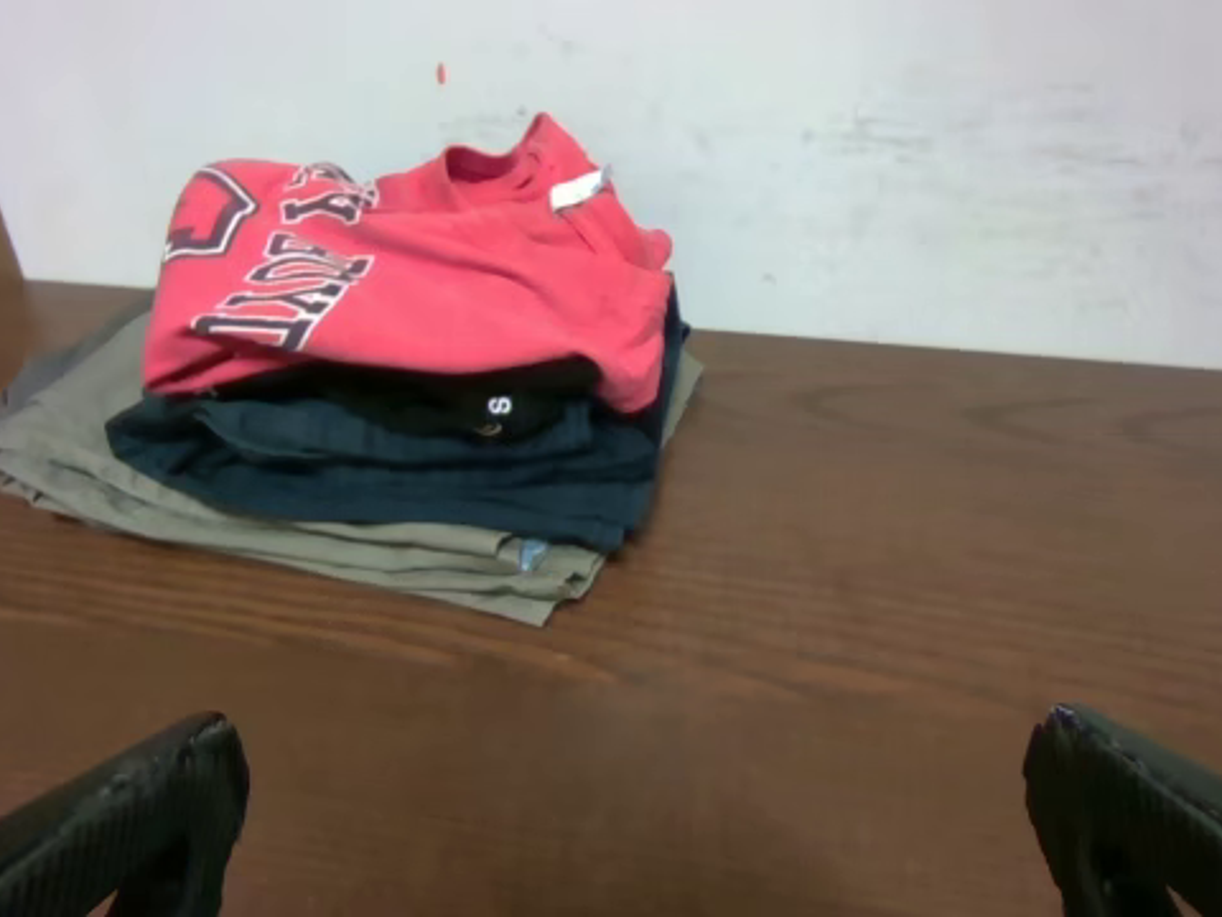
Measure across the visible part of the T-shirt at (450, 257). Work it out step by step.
True span ≈ 22.2 cm
Opposite edges: (166, 245), (662, 267)
Span in the image = √((662 - 166)² + (267 - 245)²) = 496 px
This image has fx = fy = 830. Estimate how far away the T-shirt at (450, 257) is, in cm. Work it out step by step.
Distance from the camera = focal length × true span / span in the image = 830 × 22.2 / 496 = 37.1 cm
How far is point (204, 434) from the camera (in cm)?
35.8
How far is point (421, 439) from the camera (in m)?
0.352
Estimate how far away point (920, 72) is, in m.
0.510
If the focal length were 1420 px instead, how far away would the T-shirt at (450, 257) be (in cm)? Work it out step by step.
Distance from the camera = focal length × true span / span in the image = 1420 × 22.2 / 496 = 63.6 cm
